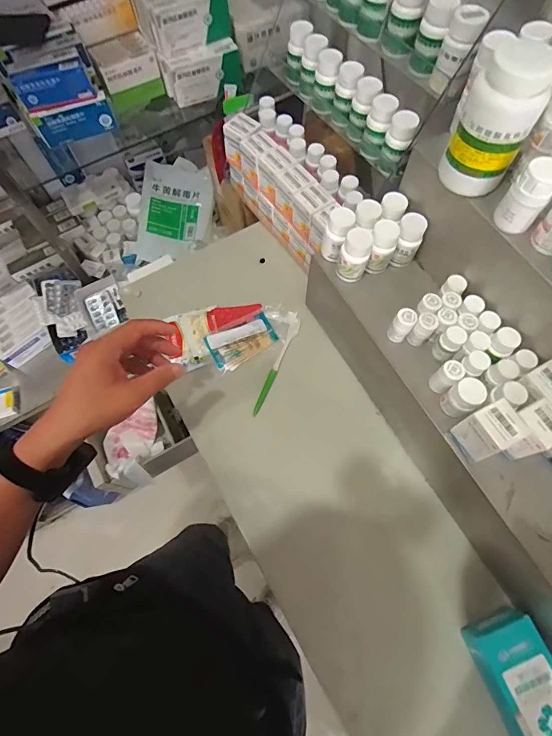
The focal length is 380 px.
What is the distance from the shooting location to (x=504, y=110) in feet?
1.101

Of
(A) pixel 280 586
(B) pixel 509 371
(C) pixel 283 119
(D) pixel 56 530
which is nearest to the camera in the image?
(B) pixel 509 371

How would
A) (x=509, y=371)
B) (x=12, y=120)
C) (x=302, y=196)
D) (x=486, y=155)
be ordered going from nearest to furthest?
(x=486, y=155) < (x=509, y=371) < (x=302, y=196) < (x=12, y=120)

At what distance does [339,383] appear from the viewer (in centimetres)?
59.3

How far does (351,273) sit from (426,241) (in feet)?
0.352

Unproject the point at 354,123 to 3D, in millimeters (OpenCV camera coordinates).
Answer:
(110, -341, 531)

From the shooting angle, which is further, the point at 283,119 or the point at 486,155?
the point at 283,119

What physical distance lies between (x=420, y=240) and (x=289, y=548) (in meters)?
0.445

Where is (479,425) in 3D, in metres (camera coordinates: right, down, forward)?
(0.202, 0.057, 0.377)

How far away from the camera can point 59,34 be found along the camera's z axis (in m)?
0.654

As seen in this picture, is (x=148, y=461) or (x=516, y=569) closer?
(x=516, y=569)

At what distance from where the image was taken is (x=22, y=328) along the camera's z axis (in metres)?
0.843

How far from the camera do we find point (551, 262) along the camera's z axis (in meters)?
0.378

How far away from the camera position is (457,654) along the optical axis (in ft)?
1.492

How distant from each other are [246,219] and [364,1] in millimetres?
373

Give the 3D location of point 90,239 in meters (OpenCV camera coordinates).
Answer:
(-0.457, -0.319, 0.940)

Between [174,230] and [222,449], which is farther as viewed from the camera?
[174,230]

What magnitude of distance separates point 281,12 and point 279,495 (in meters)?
0.868

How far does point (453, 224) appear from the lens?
1.491ft

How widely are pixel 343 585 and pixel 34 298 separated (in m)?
0.867

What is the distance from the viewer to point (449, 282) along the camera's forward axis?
467 mm

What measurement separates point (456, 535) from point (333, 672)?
225 millimetres

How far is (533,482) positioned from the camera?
0.413m
